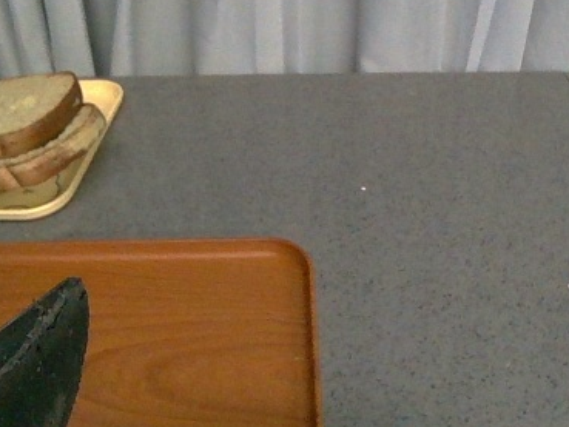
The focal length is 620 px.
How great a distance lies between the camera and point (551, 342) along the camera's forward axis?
1.273ft

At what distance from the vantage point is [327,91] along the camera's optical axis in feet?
2.154

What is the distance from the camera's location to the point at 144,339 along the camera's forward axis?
391mm

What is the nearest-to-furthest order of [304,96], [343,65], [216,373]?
[216,373] → [304,96] → [343,65]

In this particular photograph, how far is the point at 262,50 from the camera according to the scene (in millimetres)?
662

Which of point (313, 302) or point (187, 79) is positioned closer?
point (313, 302)

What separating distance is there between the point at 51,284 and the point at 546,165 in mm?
417

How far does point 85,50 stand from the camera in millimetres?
673

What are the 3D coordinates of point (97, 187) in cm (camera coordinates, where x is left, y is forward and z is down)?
(15.9, 52.4, -2.3)

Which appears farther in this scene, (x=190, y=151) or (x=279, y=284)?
(x=190, y=151)

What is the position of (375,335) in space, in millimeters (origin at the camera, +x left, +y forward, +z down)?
(-57, 394, 76)

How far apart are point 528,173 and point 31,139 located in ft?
1.339

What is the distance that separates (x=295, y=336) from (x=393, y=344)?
0.061m

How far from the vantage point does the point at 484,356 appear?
0.380m

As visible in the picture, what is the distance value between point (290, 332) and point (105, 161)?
0.261m

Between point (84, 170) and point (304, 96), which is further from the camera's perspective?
point (304, 96)

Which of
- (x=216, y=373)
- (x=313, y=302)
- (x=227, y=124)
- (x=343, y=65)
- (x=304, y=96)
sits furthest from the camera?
(x=343, y=65)

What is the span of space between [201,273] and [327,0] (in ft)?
1.169

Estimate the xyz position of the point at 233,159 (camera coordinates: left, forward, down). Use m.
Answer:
(0.046, 0.554, -0.049)

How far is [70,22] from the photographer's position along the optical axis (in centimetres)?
64.8

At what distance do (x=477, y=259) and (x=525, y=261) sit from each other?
3.4 centimetres

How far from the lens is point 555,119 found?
598mm

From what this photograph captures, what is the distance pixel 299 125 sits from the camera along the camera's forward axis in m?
0.601
